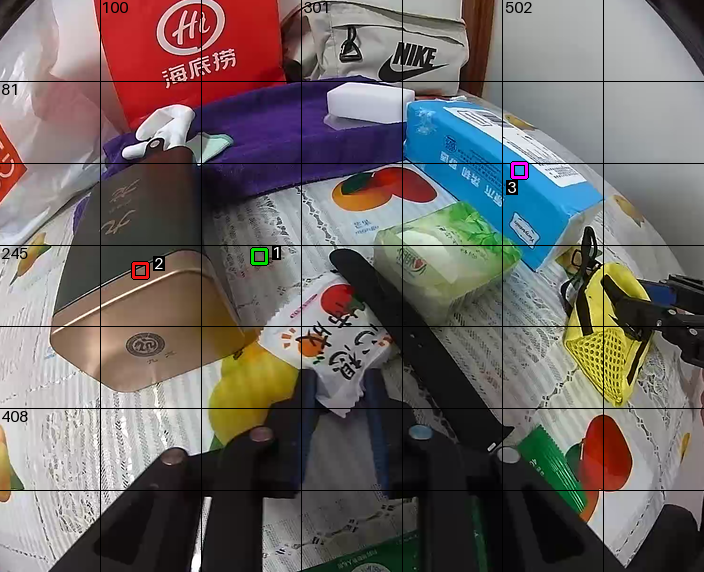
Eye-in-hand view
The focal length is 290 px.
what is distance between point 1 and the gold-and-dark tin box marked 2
around 3.6 inches
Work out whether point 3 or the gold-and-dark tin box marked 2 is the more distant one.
point 3
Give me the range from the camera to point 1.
around 6.7 inches
